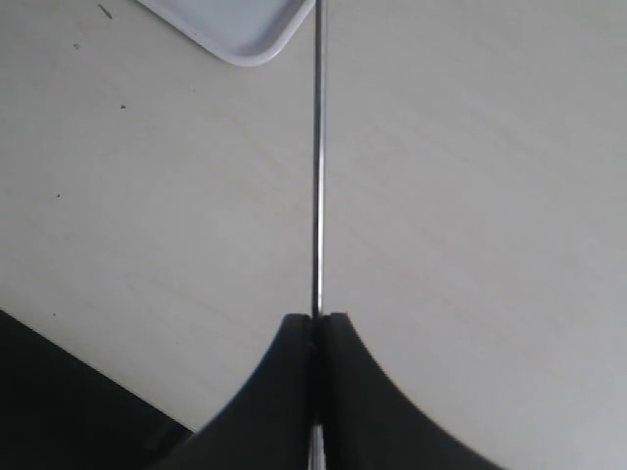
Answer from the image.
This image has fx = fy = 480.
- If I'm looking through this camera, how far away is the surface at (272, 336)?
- About 13.4in.
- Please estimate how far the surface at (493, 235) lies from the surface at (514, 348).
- Around 3.1in.
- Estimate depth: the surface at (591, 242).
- About 13.4in.
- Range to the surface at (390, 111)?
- Its depth is about 13.5in.
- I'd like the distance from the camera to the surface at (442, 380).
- 13.3in from the camera.
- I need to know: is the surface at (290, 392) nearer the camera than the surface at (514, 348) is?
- yep
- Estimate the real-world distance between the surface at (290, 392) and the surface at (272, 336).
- Approximately 10.5in.
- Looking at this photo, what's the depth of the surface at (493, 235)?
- About 13.4in.
